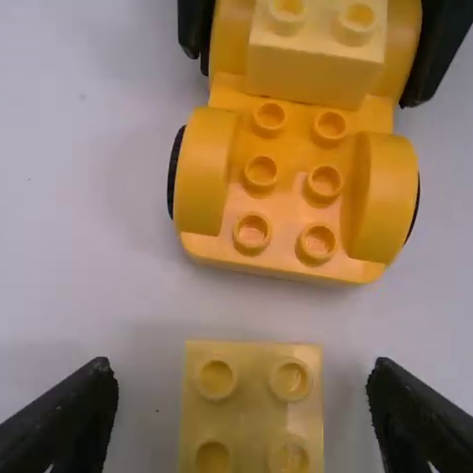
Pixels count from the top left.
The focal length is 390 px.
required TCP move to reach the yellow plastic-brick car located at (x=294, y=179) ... Right by 1.4 cm, then up by 4.3 cm, then forward by 2.6 cm.
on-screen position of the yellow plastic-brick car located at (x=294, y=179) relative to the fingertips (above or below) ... Above.
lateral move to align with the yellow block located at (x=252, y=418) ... Right by 0.3 cm.
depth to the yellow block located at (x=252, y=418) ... 8.5 cm.
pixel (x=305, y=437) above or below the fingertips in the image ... Below.
